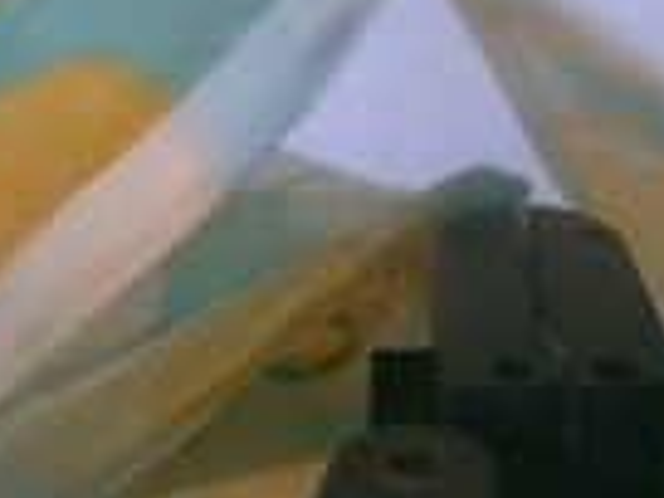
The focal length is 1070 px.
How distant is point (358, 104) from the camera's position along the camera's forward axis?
25.2cm

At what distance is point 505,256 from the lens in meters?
0.098

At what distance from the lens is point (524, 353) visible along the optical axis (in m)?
0.082

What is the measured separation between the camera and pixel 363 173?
0.240 meters

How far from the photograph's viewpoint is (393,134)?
0.244 m

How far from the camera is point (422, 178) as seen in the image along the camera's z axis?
0.235m

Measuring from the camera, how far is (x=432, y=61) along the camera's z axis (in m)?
0.253
